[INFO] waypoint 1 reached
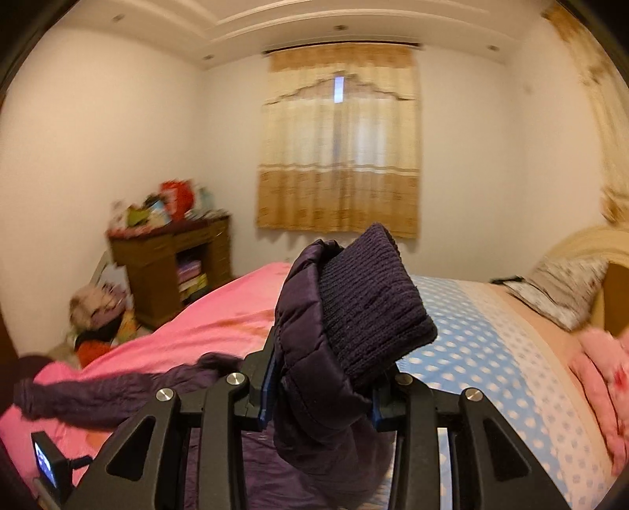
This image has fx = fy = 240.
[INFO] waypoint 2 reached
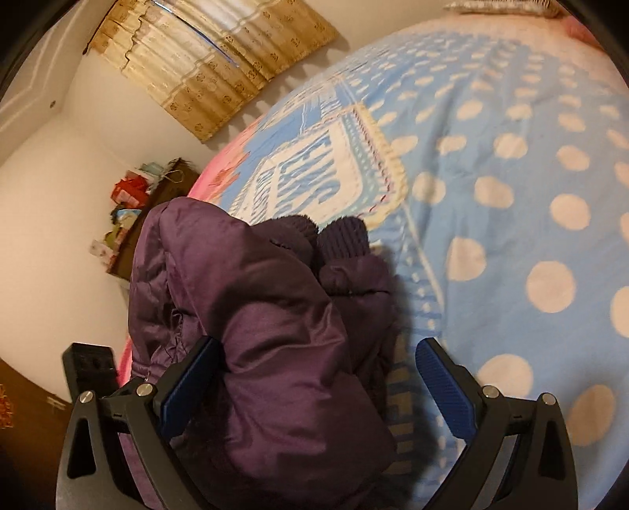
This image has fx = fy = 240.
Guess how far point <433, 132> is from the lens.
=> Somewhere near 0.2 metres.
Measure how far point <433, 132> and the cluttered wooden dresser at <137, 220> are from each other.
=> They're about 1.9 metres apart.
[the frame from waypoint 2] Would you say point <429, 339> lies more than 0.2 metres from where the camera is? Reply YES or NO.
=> NO
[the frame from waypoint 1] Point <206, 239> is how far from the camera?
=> Looks like 2.1 metres.
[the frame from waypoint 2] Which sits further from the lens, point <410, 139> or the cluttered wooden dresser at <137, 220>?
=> Looks like the cluttered wooden dresser at <137, 220>.
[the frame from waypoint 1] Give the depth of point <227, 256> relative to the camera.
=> It's about 2.4 metres away.
